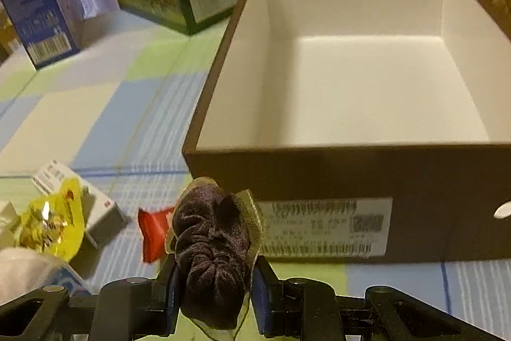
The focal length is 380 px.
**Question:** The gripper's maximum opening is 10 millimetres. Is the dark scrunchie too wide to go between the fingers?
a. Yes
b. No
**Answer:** a

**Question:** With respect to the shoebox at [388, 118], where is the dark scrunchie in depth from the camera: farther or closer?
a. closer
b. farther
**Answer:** a

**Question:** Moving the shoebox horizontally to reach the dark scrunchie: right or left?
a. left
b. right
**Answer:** a

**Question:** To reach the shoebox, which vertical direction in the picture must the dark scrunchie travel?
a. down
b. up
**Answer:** b

